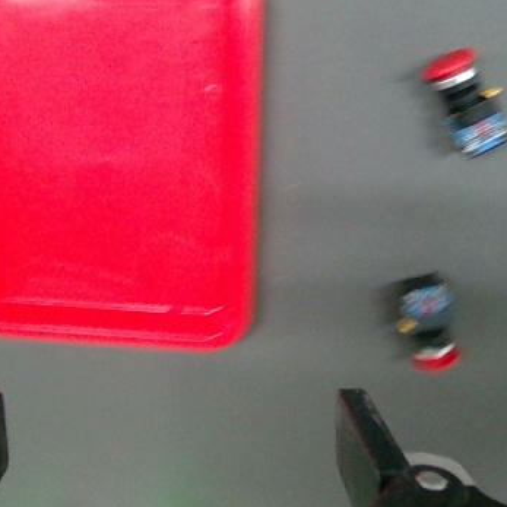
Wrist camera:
Which direction, right or left, would a robot push the red tray at <95, 72> to get it to the red-capped button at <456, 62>?
Right
Is advancing the gripper 0.19m too little to take its fingertips up to the red-capped button? (Y/N)
Y
Retreating from the red tray at <95, 72>: gripper down or up in the image?
Down
